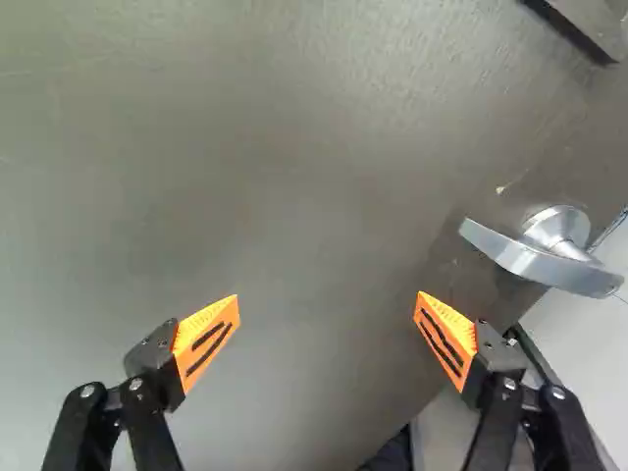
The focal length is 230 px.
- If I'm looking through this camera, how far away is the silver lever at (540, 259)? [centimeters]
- 17.2 centimetres
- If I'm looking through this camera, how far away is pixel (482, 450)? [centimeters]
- 7.9 centimetres
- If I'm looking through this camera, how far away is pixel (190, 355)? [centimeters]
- 12.6 centimetres
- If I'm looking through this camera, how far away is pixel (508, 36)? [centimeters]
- 16.4 centimetres
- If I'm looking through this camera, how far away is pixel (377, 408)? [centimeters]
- 36.2 centimetres
